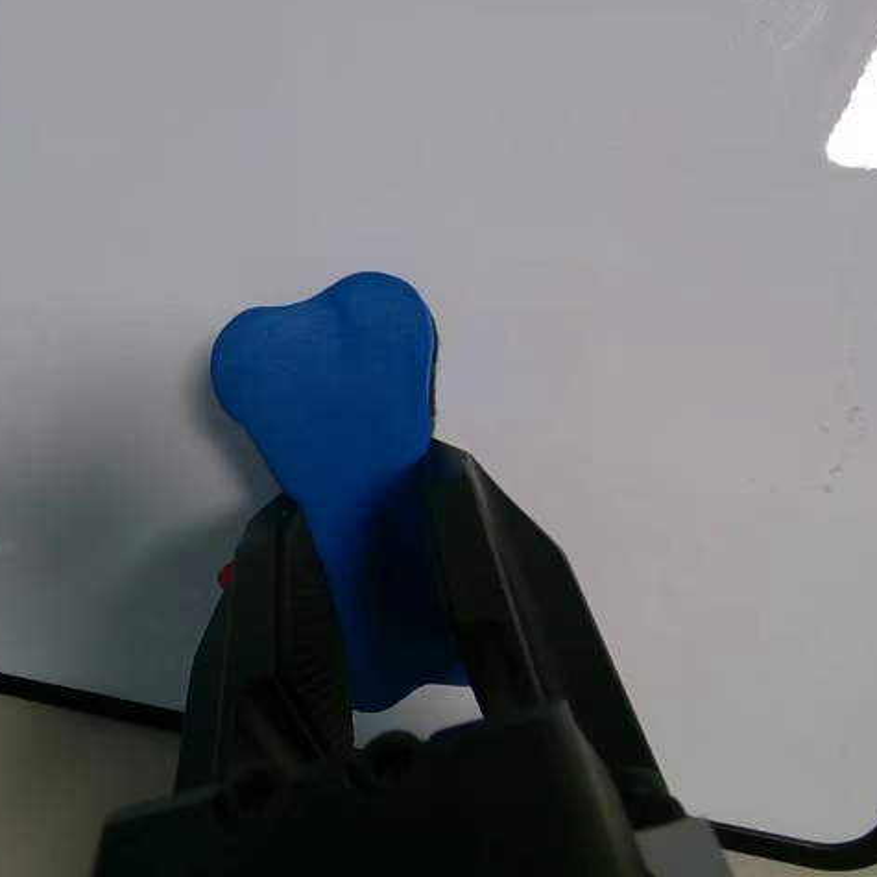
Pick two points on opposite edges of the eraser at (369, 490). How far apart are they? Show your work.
Real size ≈ 7.4 cm
Endpoints: (305, 300), (434, 681)
Size in the image = √((434 − 305)² + (681 − 300)²) = 402 px
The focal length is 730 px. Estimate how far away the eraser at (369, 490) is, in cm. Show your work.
Distance from the camera = focal length × real size ÷ size in the image = 730 × 7.4 ÷ 402 = 13.4 cm
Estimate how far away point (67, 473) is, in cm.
16.5
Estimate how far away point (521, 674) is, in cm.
7.9
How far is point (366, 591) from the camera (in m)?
0.129
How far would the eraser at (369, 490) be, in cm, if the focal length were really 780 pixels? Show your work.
Distance from the camera = focal length × real size ÷ size in the image = 780 × 7.4 ÷ 402 = 14.4 cm
